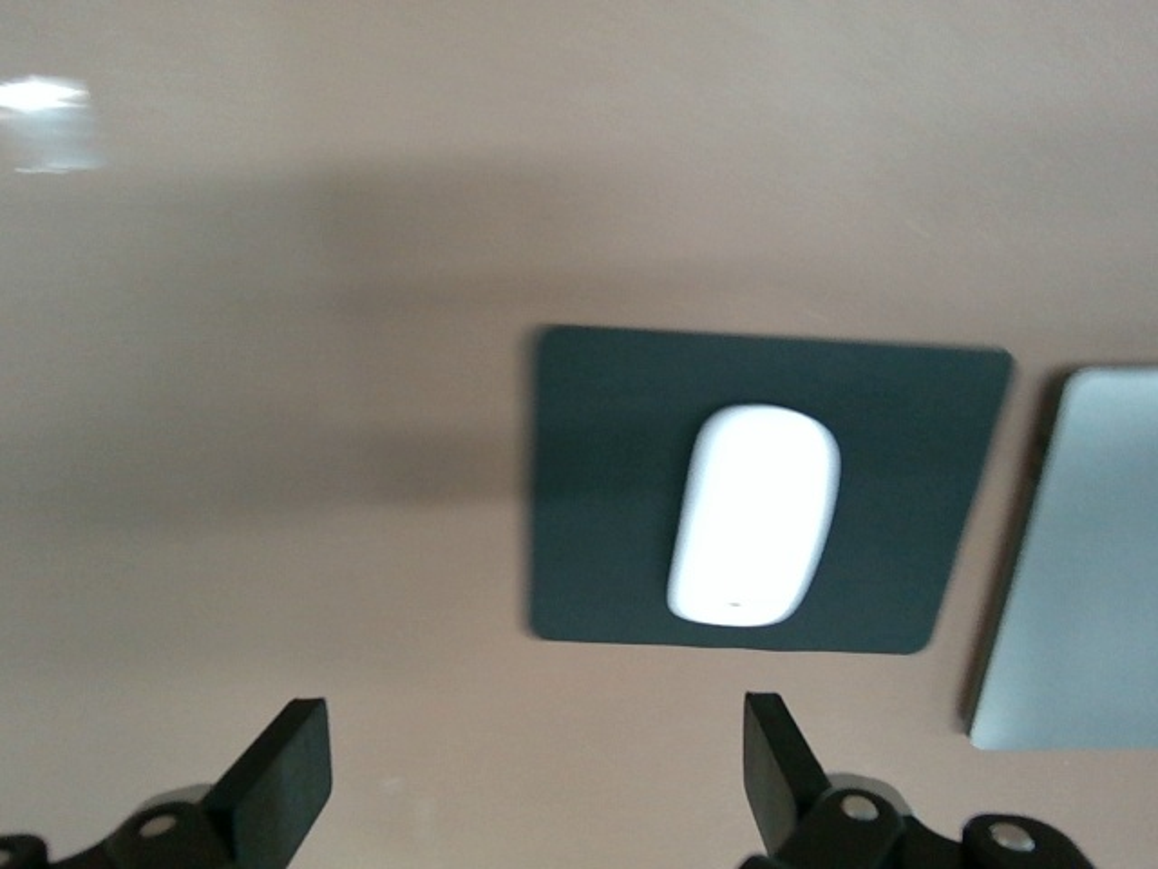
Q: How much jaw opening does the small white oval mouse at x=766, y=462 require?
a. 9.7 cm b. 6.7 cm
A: b. 6.7 cm
